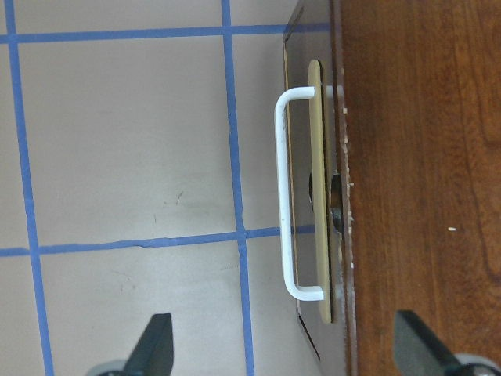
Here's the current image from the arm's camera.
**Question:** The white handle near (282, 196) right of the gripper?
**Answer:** Yes.

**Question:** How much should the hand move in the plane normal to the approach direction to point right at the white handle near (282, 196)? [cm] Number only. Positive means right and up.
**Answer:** 1.1, 3.6

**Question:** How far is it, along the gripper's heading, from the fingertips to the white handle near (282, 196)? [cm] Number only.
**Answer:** 14.5

